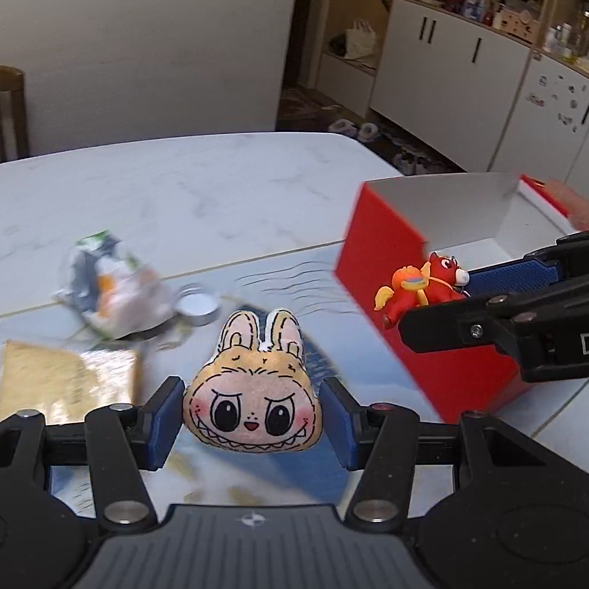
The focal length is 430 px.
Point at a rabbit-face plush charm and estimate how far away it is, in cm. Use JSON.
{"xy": [251, 399], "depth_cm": 14.0}
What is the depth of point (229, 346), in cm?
15.3
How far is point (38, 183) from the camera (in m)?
0.49
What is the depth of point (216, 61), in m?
1.20
